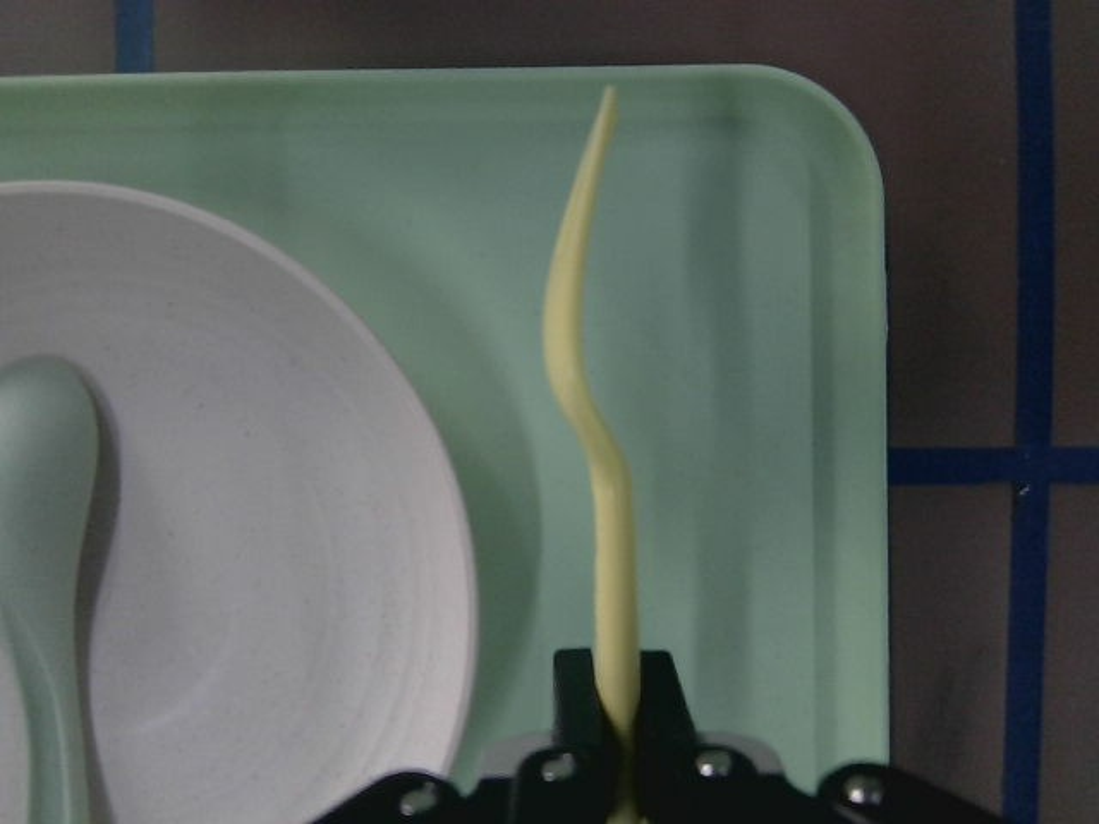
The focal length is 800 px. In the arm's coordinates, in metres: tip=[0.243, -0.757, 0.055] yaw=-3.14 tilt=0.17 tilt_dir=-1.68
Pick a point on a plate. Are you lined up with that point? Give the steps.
Plate: at (260, 517)
Where the gripper would land: (598, 650)
Error right in the image ≈ -0.085 m
Error up in the image ≈ 0.036 m
Image right, in the arm's axes = (cos(yaw), sin(yaw)) = (cos(-3.14), sin(-3.14)) = (-1.000, -0.002)
Image up, in the arm's axes = (-sin(yaw), cos(yaw)) = (0.002, -1.000)
Move = error right × image right + error up × image up = -0.085 × (-1.000, -0.002) + 0.036 × (0.002, -1.000) = (0.085, -0.036) m
Target = tip + move = (0.243, -0.757) + (0.085, -0.036) = (0.328, -0.793) m
Length of the move = √(0.085² + (-0.036)²) = 0.092 m
Lined up (within 0.02 m)? 0.092 ≥ 0.02, so no
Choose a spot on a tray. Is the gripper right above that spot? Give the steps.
Tray: at (756, 342)
Where the gripper would land: (598, 650)
Error right in the image ≈ 0.042 m
Error up in the image ≈ 0.078 m
Image right, in the arm's axes = (cos(yaw), sin(yaw)) = (cos(-3.14), sin(-3.14)) = (-1.000, -0.002)
Image up, in the arm's axes = (-sin(yaw), cos(yaw)) = (0.002, -1.000)
Move = error right × image right + error up × image up = 0.042 × (-1.000, -0.002) + 0.078 × (0.002, -1.000) = (-0.042, -0.078) m
Target = tip + move = (0.243, -0.757) + (-0.042, -0.078) = (0.201, -0.835) m
Length of the move = √((-0.042)² + (-0.078)²) = 0.089 m
Lined up (within 0.02 m)? 0.089 ≥ 0.02, so no
